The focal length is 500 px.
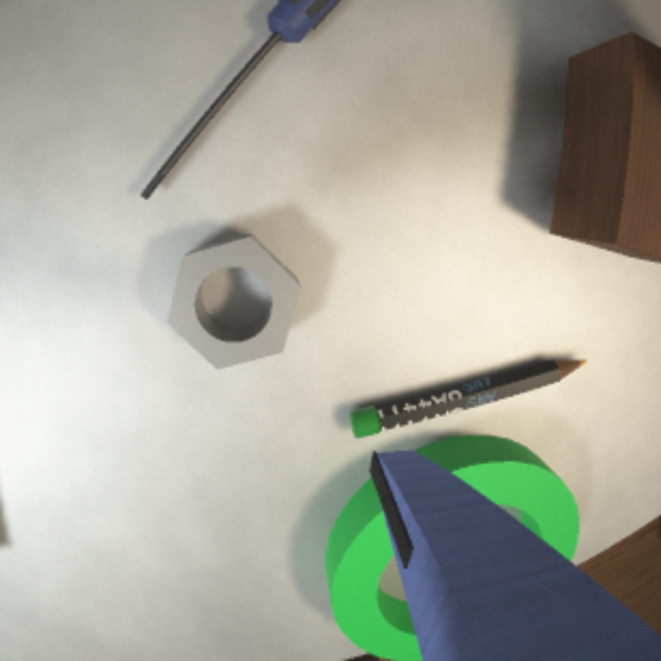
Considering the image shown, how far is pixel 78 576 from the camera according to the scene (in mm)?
198

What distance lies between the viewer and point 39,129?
149mm

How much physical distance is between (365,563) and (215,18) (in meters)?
0.210

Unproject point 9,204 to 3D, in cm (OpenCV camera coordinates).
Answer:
(-11.7, -4.6, 15.4)

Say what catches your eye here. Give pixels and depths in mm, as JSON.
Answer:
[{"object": "nut", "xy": [222, 335], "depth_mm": 163}, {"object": "pencil", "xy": [458, 398], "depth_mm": 186}, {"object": "block", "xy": [636, 153], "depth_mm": 139}, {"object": "screwdriver", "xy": [301, 11], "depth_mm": 140}]

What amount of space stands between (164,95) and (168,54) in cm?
1.5

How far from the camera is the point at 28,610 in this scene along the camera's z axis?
7.92 inches

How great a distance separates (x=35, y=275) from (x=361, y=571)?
171 millimetres

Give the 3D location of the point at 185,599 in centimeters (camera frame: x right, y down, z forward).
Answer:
(-6.3, 12.9, 20.7)

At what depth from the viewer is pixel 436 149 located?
17.2cm

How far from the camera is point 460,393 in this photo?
187 millimetres

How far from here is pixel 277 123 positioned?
0.162m

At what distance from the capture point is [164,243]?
16.7 centimetres

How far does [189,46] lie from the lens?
15.1cm
